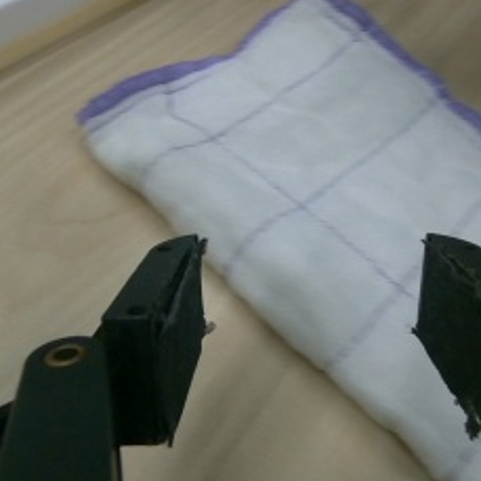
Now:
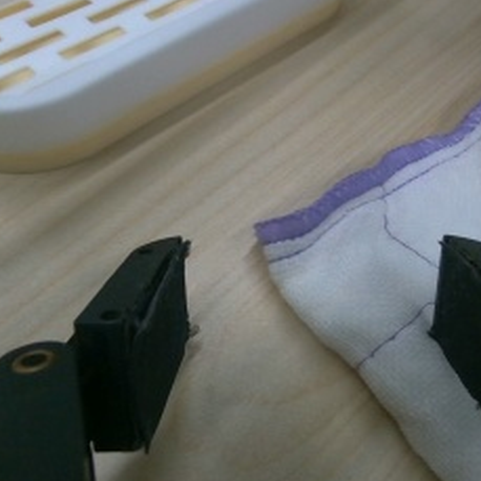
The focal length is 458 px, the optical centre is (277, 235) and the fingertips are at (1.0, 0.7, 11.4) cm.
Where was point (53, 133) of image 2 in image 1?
out of view
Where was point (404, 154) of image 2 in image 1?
[186, 67]
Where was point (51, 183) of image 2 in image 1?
out of view
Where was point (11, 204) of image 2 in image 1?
out of view
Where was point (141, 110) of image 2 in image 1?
out of view
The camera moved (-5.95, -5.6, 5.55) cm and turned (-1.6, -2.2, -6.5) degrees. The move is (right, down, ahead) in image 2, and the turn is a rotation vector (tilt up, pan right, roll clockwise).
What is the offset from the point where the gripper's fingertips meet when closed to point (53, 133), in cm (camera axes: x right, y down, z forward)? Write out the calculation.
Match in image 1: out of view, so can't triangulate
Depth by eye ~ 11.9 cm
Right of the camera = (x - centre x) * depth / focal length = (53 - 277) * 11.9 / 458 = -5.8 cm
Down from the camera = (y - centre y) * depth / focal length = (133 - 235) * 11.9 / 458 = -2.7 cm
From the fingertips = (right, down, depth) - fingertips = (-5.8, -2.7, 11.9) - (1.0, 0.7, 11.4) = (-6.8, -3.4, 0.5) cm
Is that point where the fingertips would close? no
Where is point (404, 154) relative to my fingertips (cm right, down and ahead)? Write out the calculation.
Match in image 1: (186, 67)
Lens distortion: small
Without the rotation = (186, 67) rotated by (1.6, 2.2, 6.5) degrees = (224, 45)
Disparity in x = 224 - 404 = -180 px
Pixels from centre = 224 - 277 = -53 px
Depth = (focal length * move right - pixels from centre * move ahead) / disparity = (458 * (-5.95) - (-53) * 5.55) / (-180) = (-2725.1 - (-294.15)) / (-180) = -2430.95 / (-180) = 13.5 cm
Right of the camera = (x - centre x) * depth / focal length = (404 - 277) * 13.5 / 458 = 3.7 cm
Down from the camera = (y - centre y) * depth / focal length = (154 - 235) * 13.5 / 458 = -2.4 cm
From the fingertips = (right, down, depth) - fingertips = (3.7, -2.4, 13.5) - (1.0, 0.7, 11.4) = (2.7, -3.1, 2.1) cm
Is that point where the fingertips would close? no
